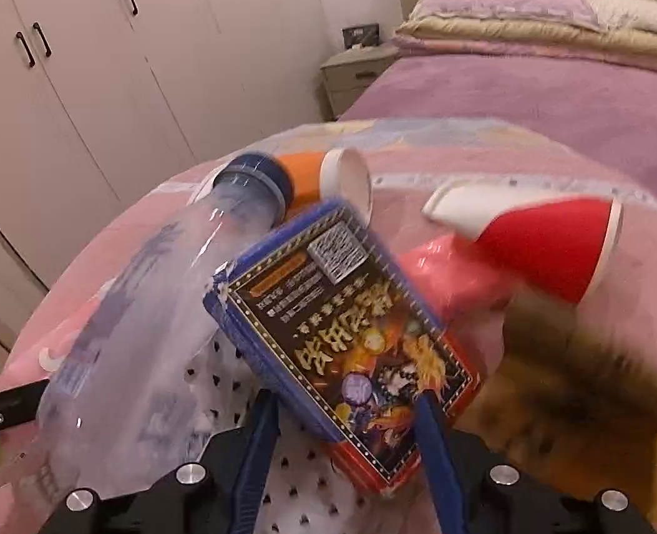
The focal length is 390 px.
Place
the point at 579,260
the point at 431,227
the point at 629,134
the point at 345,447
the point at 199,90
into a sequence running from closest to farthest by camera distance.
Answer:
the point at 345,447, the point at 579,260, the point at 431,227, the point at 629,134, the point at 199,90

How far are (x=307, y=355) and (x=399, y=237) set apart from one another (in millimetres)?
129

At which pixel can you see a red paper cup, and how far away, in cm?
(537,244), 12.9 cm

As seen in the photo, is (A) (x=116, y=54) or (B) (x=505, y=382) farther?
(A) (x=116, y=54)

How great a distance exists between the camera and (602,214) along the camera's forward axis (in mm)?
119

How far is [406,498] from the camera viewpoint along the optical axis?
0.12 meters

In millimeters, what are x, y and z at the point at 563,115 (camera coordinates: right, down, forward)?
(498, -346, 678)

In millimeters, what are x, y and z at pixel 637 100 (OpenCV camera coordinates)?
(779, -465, 687)

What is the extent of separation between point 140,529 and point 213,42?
1.61 m

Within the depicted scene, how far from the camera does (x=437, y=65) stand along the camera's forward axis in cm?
110.6

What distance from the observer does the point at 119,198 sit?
106.2 centimetres

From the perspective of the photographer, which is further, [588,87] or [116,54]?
[116,54]

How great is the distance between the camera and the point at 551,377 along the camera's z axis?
0.12 m

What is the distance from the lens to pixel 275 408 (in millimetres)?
106

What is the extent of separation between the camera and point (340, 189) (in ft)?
0.66

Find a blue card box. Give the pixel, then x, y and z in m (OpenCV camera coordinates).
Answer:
(343, 334), at (0.004, 0.019, 0.111)

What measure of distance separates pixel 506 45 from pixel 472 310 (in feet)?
4.44

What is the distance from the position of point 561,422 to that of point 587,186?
157 mm

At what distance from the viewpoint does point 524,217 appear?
0.13m
